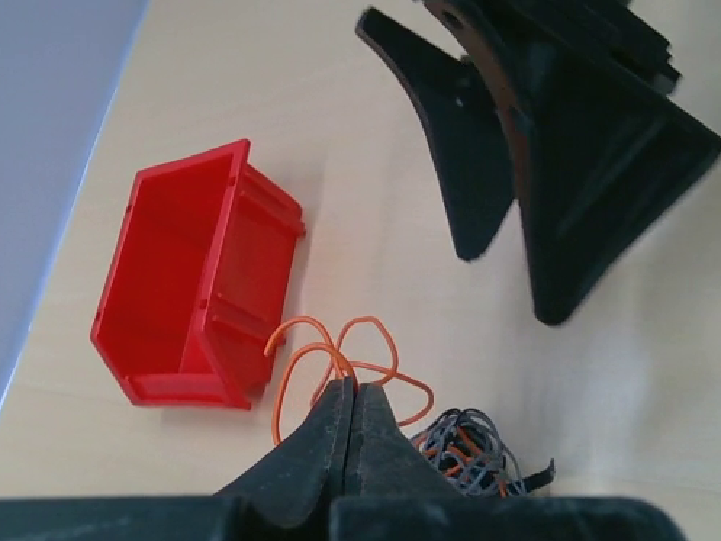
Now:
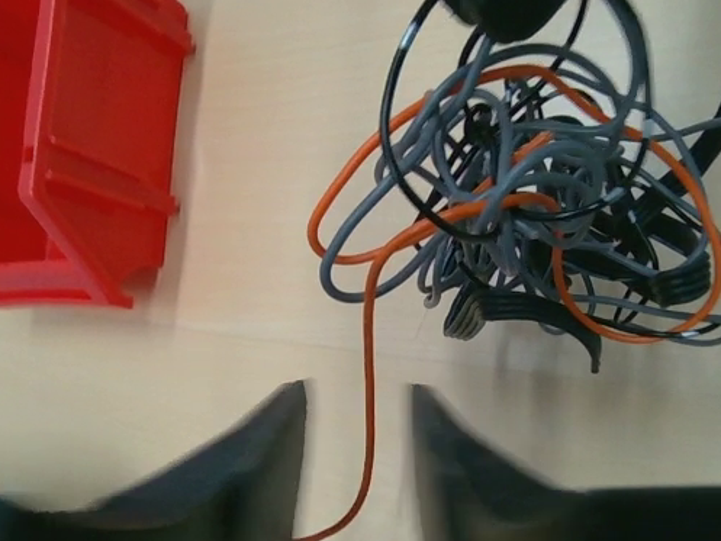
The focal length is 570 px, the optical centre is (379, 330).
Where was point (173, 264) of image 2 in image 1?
[278, 380]
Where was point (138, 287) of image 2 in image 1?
[253, 396]
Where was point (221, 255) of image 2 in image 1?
[315, 376]
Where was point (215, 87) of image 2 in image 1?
[318, 259]
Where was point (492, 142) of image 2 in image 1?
moved
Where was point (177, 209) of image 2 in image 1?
[284, 342]
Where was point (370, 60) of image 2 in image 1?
[427, 249]
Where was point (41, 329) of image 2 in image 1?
[169, 425]
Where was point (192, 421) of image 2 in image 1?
hidden
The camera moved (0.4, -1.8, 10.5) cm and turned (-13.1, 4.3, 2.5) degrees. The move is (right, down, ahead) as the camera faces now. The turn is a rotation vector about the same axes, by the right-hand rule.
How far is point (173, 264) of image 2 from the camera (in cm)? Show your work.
Same point in image 1: (278, 380)
Lens distortion: small
Corrected for the turn = (278, 380) rotated by (13.1, -4.3, -2.5) degrees = (232, 254)
Shift in x = 232 − 173 = 59 px
Pixels from centre = 232 − 379 = -147 px
Depth = (focal length × move right − pixels from centre × move ahead) ÷ shift = (570 × 0.4 − (-147) × 10.5) ÷ 59 = (228 − (-1543.5)) ÷ 59 = 1771.5 ÷ 59 = 30.0 cm
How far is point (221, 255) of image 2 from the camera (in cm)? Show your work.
Same point in image 1: (315, 376)
Lens distortion: small
Corrected for the turn = (315, 376) rotated by (13.1, -4.3, -2.5) degrees = (270, 248)
Shift in x = 270 − 221 = 49 px
Pixels from centre = 270 − 379 = -109 px
Depth = (focal length × move right − pixels from centre × move ahead) ÷ shift = (570 × 0.4 − (-109) × 10.5) ÷ 49 = (228 − (-1144.5)) ÷ 49 = 1372.5 ÷ 49 = 28.0 cm
